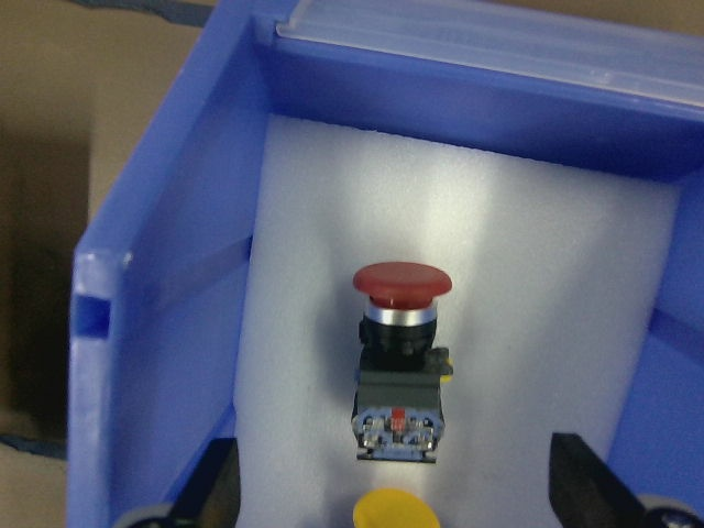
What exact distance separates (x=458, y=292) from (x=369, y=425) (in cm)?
6.8

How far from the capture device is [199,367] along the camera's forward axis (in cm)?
18.4

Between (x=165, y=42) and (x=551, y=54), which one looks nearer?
(x=551, y=54)

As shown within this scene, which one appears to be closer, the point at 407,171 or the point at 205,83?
the point at 205,83

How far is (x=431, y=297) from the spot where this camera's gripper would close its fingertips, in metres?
0.061

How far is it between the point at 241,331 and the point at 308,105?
104 mm

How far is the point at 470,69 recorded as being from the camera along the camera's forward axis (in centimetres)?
16.7

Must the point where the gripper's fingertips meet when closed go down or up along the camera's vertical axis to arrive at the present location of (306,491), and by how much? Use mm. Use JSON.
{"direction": "down", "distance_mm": 51}

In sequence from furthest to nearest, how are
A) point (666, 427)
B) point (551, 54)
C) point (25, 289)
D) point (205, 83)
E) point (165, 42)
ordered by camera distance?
point (25, 289) → point (165, 42) → point (666, 427) → point (551, 54) → point (205, 83)

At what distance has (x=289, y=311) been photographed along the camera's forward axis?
229mm

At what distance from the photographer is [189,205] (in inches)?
5.80

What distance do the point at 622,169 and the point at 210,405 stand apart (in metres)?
0.190

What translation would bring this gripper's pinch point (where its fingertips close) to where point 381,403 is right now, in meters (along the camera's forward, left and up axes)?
(0.041, 0.001, 0.003)

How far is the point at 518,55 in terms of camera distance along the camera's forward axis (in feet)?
0.556

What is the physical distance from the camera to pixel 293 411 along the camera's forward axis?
238mm

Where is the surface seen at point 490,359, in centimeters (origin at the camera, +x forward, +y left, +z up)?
(22.7, -6.0, -4.2)

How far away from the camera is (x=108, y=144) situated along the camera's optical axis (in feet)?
0.823

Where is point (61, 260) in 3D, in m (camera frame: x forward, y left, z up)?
(0.264, 0.152, 0.002)

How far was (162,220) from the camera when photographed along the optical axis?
13.2 centimetres

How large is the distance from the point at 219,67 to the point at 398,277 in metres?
0.100

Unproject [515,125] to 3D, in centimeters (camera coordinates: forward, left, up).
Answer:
(19.0, -6.0, 5.1)

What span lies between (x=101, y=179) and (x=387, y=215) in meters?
0.146

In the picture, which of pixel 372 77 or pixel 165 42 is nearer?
pixel 372 77

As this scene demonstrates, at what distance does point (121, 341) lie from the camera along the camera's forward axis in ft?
0.402

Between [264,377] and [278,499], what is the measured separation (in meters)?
0.063

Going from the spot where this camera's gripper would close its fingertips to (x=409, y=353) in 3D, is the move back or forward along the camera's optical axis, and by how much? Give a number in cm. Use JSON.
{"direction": "forward", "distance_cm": 4.2}

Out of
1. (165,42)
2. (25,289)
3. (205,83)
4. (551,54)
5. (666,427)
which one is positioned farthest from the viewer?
(25,289)
